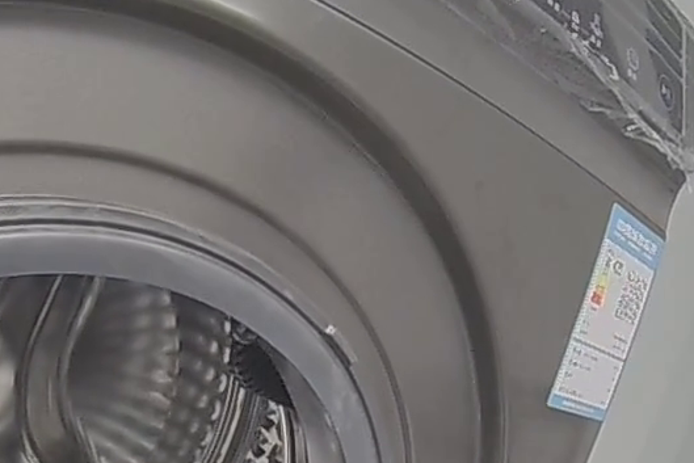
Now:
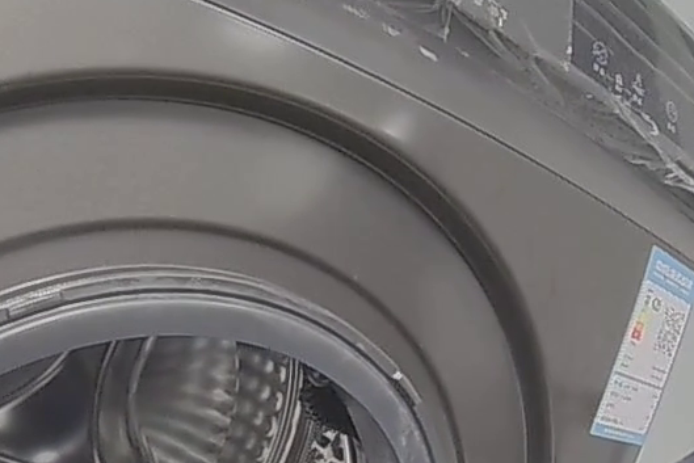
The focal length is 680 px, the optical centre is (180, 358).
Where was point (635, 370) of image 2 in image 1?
[595, 338]
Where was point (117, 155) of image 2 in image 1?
[7, 67]
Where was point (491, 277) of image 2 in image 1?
[436, 224]
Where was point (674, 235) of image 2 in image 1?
[636, 193]
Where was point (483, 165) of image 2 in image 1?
[425, 98]
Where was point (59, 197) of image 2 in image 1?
out of view
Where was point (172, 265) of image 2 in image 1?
[70, 194]
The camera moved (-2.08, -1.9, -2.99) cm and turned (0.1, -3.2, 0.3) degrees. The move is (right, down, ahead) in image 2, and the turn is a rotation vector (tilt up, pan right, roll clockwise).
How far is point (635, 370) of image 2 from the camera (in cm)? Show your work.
In image 1: (595, 338)
Lens distortion: too large to triangulate
Depth by eye ~ 35.0 cm
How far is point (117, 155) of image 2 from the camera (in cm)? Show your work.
In image 1: (7, 67)
Lens distortion: too large to triangulate
Depth by eye ~ 23.0 cm
